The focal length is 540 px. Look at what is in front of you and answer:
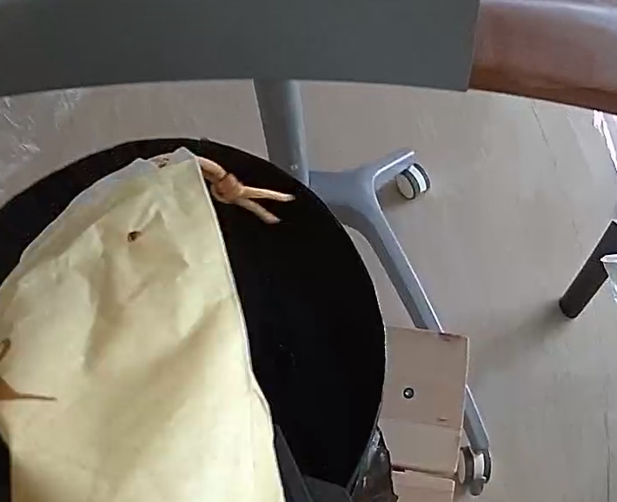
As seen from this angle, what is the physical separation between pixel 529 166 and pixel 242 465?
119.6 cm

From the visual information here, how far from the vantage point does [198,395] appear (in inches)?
3.01

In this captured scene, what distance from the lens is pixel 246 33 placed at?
0.413 ft

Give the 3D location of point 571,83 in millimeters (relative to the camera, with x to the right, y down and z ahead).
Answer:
(72, -44, 125)

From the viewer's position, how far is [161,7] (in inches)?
4.72

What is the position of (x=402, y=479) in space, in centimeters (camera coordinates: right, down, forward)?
(8.6, 18.4, 41.4)

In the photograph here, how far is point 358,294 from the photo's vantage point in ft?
0.727

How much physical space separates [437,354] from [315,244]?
0.898 feet

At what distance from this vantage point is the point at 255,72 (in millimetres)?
136

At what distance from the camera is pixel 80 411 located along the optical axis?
0.229 ft

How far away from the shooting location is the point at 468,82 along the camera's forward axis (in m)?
0.132

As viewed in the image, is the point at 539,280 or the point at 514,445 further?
the point at 539,280

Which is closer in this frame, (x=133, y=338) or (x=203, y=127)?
(x=133, y=338)

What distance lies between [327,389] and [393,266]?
2.133 feet

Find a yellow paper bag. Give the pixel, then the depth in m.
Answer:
(138,410), 0.072 m

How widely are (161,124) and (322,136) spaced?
390mm

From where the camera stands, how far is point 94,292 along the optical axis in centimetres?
8.5

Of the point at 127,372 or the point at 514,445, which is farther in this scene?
the point at 514,445
